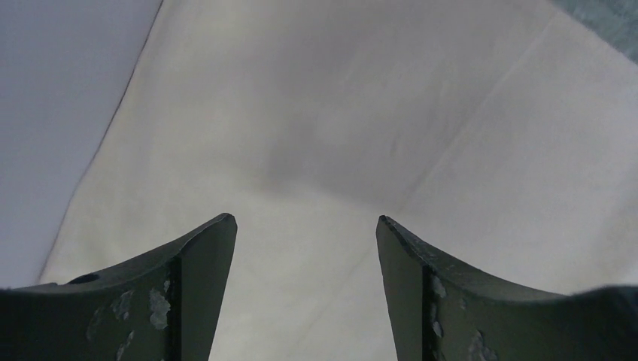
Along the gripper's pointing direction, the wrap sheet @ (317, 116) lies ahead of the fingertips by 6 centimetres.
